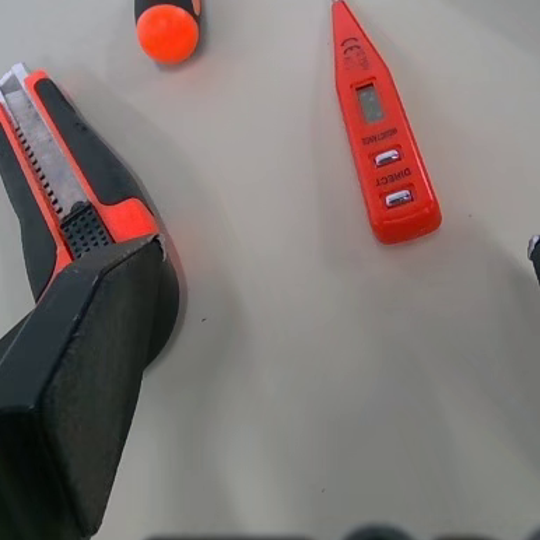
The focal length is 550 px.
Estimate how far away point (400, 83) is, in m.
0.16
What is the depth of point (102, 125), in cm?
18.1
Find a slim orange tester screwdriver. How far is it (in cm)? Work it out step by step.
Location: (396, 188)
Edges: (344, 119), (400, 101)
Apparent span = √((400 − 344)² + (119 − 101)²) = 59 px
True span ≈ 1.5 cm
Depth = focal length × true span ÷ apparent span = 550 × 1.5 ÷ 59 = 14.0 cm
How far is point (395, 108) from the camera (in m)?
0.14
